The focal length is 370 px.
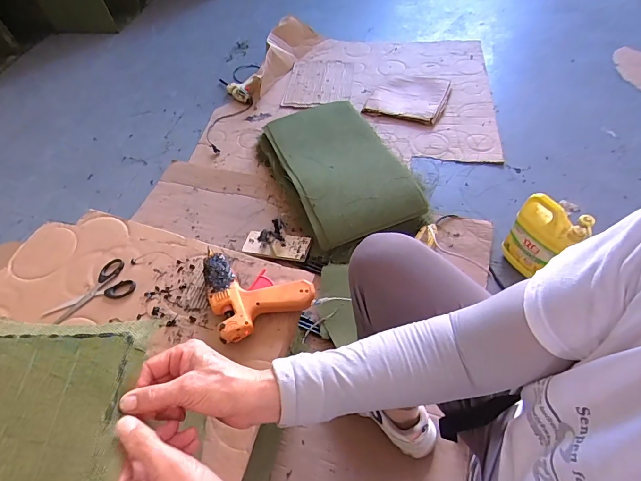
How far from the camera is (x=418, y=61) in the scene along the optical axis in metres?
1.570

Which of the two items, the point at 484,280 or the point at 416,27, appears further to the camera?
the point at 416,27

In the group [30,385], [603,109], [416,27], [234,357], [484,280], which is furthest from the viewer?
[416,27]

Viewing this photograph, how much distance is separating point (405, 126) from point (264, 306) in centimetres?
99.2

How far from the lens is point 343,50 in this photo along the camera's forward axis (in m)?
1.658

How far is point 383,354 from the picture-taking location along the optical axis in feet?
1.218

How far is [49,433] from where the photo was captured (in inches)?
11.62

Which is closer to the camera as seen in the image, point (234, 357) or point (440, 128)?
point (234, 357)

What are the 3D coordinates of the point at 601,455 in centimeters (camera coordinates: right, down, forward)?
(18.5, 14.2, 24.6)

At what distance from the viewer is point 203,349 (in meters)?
0.353

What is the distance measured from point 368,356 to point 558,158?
3.815ft

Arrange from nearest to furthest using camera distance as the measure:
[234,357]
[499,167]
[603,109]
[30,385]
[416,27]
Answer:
1. [30,385]
2. [234,357]
3. [499,167]
4. [603,109]
5. [416,27]

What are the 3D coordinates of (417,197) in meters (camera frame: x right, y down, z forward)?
(0.273, -0.120, 1.048)

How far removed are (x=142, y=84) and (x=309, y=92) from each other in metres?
0.785

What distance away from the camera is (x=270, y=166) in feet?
3.984

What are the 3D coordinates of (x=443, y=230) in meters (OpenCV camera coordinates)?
(0.352, -0.028, 1.069)

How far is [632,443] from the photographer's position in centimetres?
23.0

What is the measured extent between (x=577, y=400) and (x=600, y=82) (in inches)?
62.76

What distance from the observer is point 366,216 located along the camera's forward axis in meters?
1.037

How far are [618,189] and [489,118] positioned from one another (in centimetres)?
46.4

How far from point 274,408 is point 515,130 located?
51.77 inches

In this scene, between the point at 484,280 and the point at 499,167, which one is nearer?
the point at 484,280

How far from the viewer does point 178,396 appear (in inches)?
12.52
